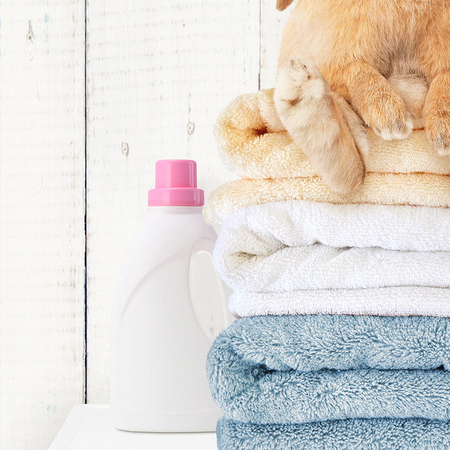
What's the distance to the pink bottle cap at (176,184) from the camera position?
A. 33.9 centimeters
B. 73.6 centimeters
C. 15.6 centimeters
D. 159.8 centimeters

B

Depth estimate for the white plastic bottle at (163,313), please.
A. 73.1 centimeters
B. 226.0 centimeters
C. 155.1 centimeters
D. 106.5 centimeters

A

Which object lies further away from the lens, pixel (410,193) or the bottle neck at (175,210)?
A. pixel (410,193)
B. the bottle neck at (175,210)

B

